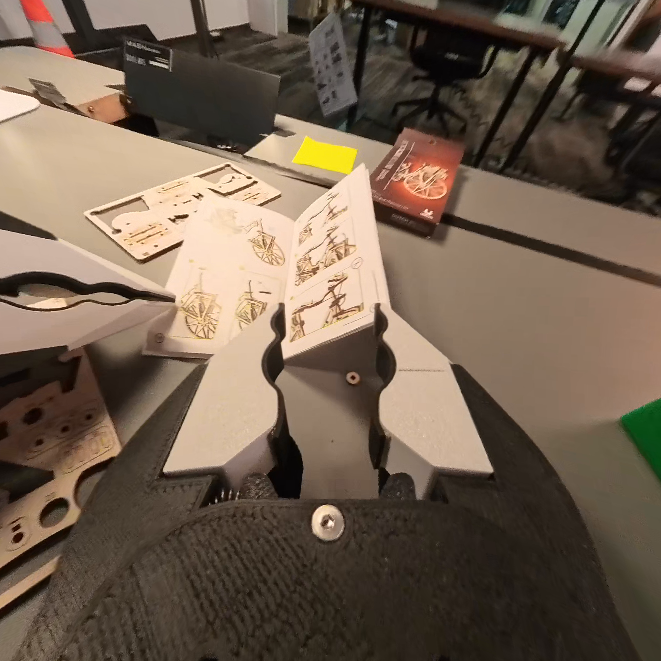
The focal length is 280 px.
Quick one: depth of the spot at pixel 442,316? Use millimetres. Close to 236 millimeters.
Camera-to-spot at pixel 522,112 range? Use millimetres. Maybe 3087 millimeters.
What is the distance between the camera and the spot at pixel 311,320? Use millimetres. 188 millimeters.
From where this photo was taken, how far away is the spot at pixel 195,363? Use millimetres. It's about 185 millimeters away.
